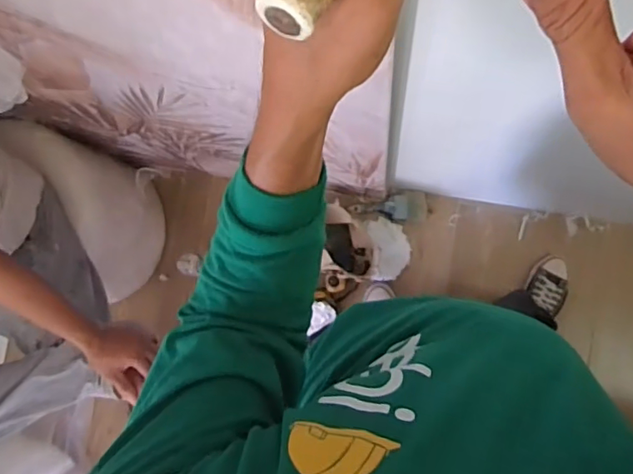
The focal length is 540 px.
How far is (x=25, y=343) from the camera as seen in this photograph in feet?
3.41

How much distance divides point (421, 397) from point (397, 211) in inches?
45.49

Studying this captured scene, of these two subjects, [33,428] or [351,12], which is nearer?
[351,12]

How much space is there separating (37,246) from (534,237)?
1.20 m

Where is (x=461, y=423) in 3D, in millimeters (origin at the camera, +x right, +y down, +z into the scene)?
(89, 115, 331)

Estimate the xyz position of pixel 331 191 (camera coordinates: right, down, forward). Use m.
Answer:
(0.039, -0.120, 1.419)

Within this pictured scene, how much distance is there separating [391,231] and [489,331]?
1.04 metres

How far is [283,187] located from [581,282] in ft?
4.31

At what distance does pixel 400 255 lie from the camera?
1.47 meters

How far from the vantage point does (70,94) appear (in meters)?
0.95

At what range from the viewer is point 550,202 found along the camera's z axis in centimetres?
142.9

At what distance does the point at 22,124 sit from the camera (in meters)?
1.14

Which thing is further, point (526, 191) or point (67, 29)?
point (526, 191)

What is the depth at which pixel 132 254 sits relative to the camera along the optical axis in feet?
4.45

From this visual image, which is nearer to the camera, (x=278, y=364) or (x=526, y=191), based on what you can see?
(x=278, y=364)

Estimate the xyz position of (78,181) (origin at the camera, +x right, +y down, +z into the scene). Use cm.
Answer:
(-52.7, -12.3, 118.7)

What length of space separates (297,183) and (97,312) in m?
0.90

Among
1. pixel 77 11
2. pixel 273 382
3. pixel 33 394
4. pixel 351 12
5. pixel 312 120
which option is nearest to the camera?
pixel 351 12

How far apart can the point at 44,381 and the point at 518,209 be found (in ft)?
3.96

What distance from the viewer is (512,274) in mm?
1444

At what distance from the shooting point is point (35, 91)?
2.980ft

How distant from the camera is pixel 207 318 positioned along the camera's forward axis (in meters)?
0.41

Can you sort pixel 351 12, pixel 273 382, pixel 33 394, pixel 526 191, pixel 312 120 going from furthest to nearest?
pixel 526 191, pixel 33 394, pixel 273 382, pixel 312 120, pixel 351 12
